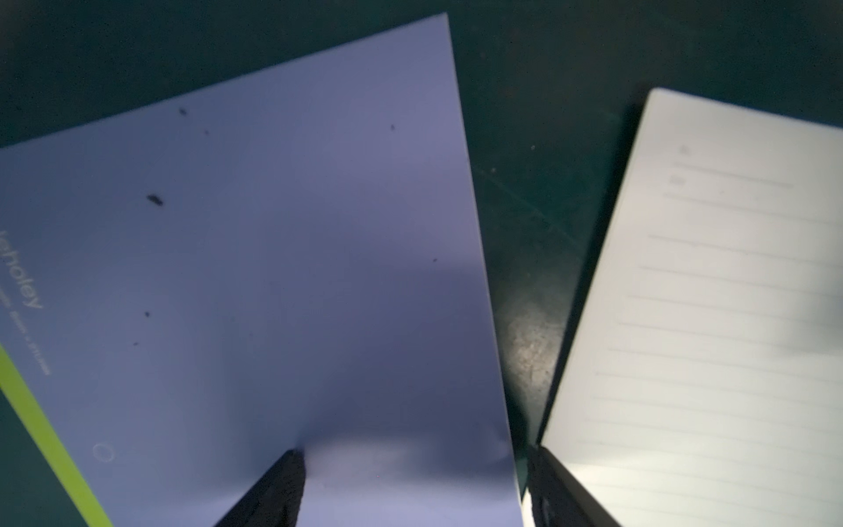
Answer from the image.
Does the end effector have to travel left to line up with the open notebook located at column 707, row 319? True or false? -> False.
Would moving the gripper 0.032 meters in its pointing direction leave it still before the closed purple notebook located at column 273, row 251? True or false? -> False.
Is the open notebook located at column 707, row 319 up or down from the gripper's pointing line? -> Up.
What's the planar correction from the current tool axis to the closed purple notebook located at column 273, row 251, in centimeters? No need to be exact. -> 4 centimeters left and 6 centimeters up.
